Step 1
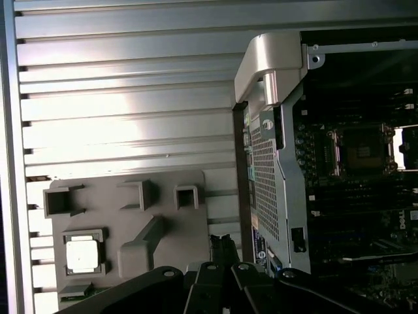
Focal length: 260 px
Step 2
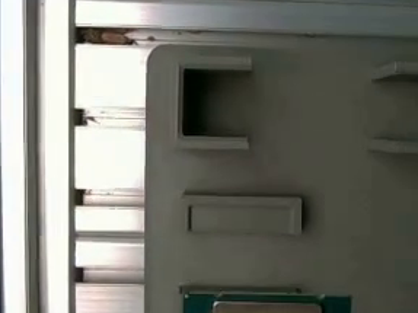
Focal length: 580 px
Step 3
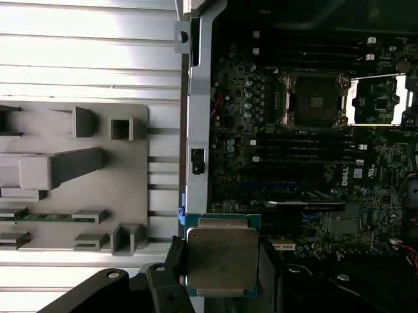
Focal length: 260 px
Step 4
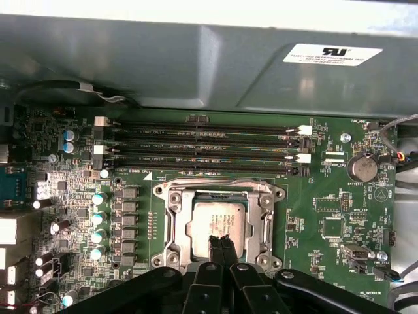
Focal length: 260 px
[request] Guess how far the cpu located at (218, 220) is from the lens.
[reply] approx. 0.199 metres
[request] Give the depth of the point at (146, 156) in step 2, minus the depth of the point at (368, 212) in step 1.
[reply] -0.080 metres
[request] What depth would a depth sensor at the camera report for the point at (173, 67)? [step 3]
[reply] approx. 0.351 metres
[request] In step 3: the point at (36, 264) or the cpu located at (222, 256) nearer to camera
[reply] the cpu located at (222, 256)
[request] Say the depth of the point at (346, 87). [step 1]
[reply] approx. 0.360 metres
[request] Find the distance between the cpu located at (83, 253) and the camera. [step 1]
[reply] approx. 0.348 metres
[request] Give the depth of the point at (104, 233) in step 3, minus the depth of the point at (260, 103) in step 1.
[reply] 0.102 metres
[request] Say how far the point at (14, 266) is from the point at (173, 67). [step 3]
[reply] approx. 0.368 metres
